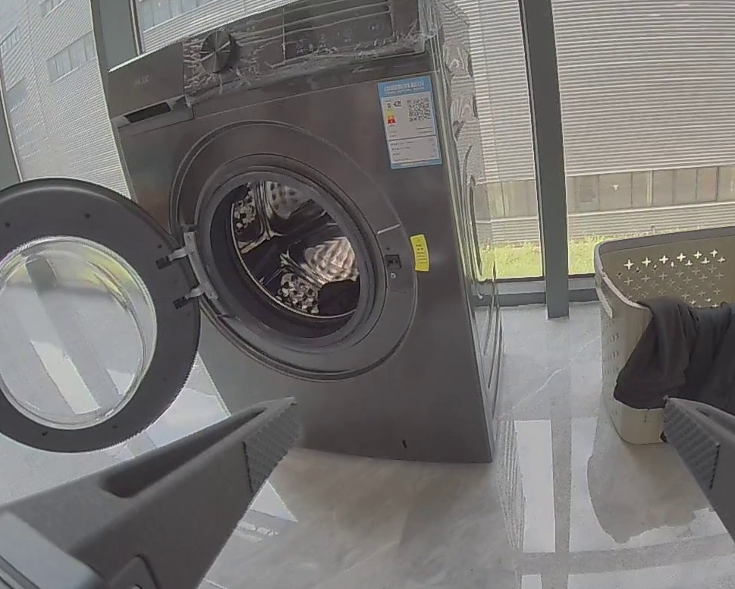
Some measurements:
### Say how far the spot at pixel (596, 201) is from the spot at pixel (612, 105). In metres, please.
approx. 0.289 m

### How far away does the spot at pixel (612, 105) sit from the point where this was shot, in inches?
approx. 32.8 in

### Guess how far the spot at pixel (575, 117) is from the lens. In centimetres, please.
approx. 89.0 cm

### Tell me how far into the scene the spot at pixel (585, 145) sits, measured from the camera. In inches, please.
approx. 36.3 in

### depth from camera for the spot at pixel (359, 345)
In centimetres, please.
approx. 68.2 cm

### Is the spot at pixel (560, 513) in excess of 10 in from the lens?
yes

